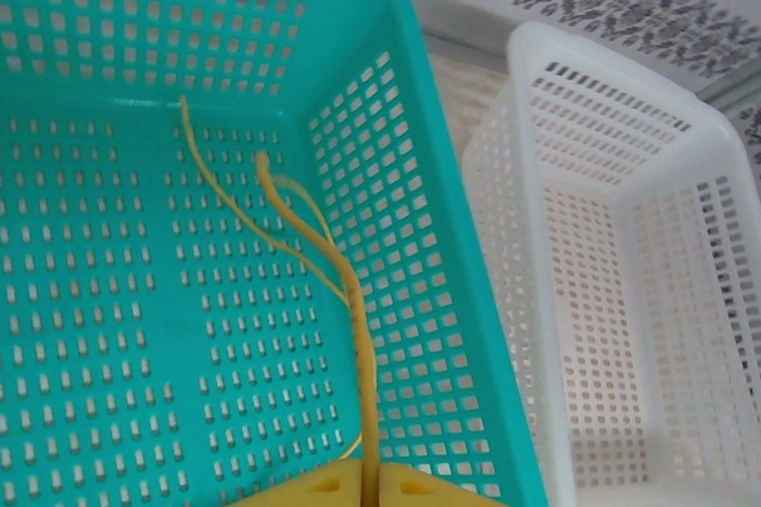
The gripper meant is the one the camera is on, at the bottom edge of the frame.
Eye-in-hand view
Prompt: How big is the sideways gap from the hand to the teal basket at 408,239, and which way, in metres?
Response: Right 0.020 metres.

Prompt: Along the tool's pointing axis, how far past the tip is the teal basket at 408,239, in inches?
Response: 7.2 inches.

